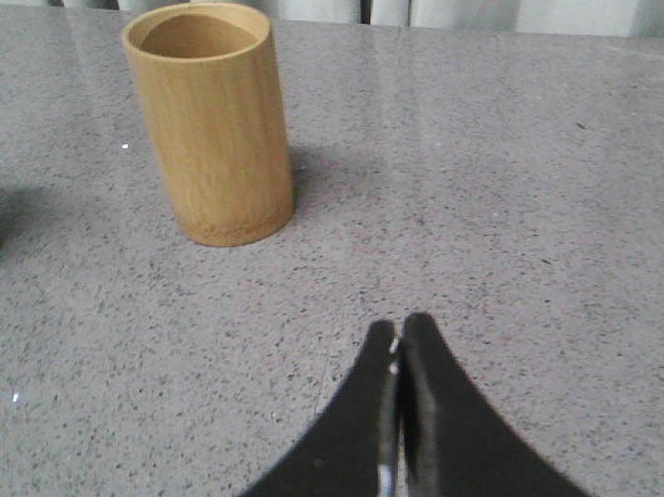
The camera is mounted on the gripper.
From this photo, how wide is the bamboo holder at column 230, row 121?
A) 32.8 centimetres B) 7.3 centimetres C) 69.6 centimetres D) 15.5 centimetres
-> B
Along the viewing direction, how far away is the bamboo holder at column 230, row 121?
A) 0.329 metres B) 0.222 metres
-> A
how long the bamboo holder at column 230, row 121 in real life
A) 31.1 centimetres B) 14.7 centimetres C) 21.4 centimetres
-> B
